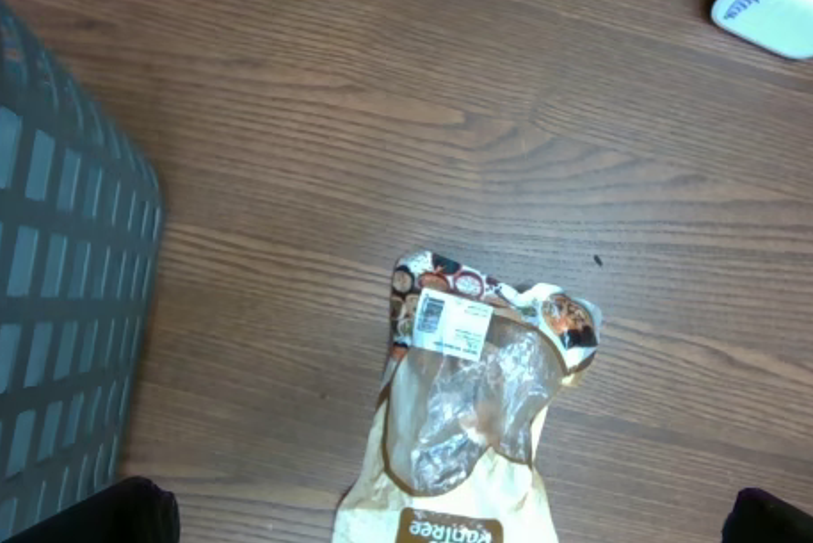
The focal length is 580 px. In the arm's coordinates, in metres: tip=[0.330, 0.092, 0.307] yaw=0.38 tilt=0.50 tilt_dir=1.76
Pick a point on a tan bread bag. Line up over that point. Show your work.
Tan bread bag: pixel (445, 527)
Where the gripper would land: (398, 375)
Offset right in the image: about 0.032 m
Offset up in the image: about -0.098 m
Image right, in the arm's axes = (cos(yaw), sin(yaw)) = (cos(0.38), sin(0.38)) = (0.929, 0.371)
Image up, in the arm's axes = (-sin(yaw), cos(yaw)) = (-0.371, 0.929)
Move = offset right * image right + offset up * image up = 0.032 * (0.929, 0.371) + (-0.098) * (-0.371, 0.929) = (0.066, -0.079) m
New position = tip + move = (0.330, 0.092) + (0.066, -0.079) = (0.396, 0.013) m
Length of the move = sqrt(0.066^2 + (-0.079)^2) = 0.103 m
Lined up already (within 0.02 m)? 0.103 >= 0.02, so no
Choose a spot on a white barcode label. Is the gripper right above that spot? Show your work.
White barcode label: pixel (452, 317)
Where the gripper would land: (398, 375)
Offset right in the image: about 0.035 m
Offset up in the image: about 0.038 m
Image right, in the arm's axes = (cos(yaw), sin(yaw)) = (cos(0.38), sin(0.38)) = (0.929, 0.371)
Image up, in the arm's axes = (-sin(yaw), cos(yaw)) = (-0.371, 0.929)
Move = offset right * image right + offset up * image up = 0.035 * (0.929, 0.371) + 0.038 * (-0.371, 0.929) = (0.018, 0.048) m
New position = tip + move = (0.330, 0.092) + (0.018, 0.048) = (0.348, 0.140) m
Length of the move = sqrt(0.018^2 + 0.048^2) = 0.051 m
Lined up (within 0.02 m)? 0.051 >= 0.02, so no
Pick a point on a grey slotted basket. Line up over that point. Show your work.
Grey slotted basket: pixel (18, 200)
Where the gripper would land: (398, 375)
Offset right in the image: about -0.141 m
Offset up in the image: about 0.075 m
Image right, in the arm's axes = (cos(yaw), sin(yaw)) = (cos(0.38), sin(0.38)) = (0.929, 0.371)
Image up, in the arm's axes = (-sin(yaw), cos(yaw)) = (-0.371, 0.929)
Move = offset right * image right + offset up * image up = -0.141 * (0.929, 0.371) + 0.075 * (-0.371, 0.929) = (-0.159, 0.017) m
New position = tip + move = (0.330, 0.092) + (-0.159, 0.017) = (0.171, 0.109) m
Length of the move = sqrt((-0.159)^2 + 0.017^2) = 0.160 m
Lined up already (within 0.02 m)? 0.160 >= 0.02, so no
